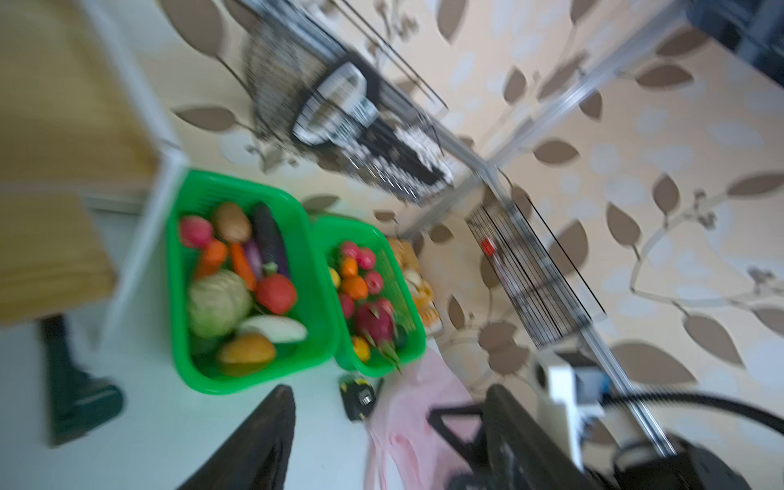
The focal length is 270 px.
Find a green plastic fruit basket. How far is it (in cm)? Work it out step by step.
Pixel: (208, 189)
Endpoints: (248, 181), (260, 382)
Size in the image = √((260 - 248)² + (382 - 181)²) = 201 px
Actual size ≈ 36.7 cm
Distance from the camera = focal length · actual size / size in the image = 270 · 36.7 / 201 = 49.3 cm
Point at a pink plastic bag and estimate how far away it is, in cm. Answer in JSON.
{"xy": [404, 437], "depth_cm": 62.9}
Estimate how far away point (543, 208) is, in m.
0.77
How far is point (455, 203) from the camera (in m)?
0.97
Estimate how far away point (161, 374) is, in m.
0.40
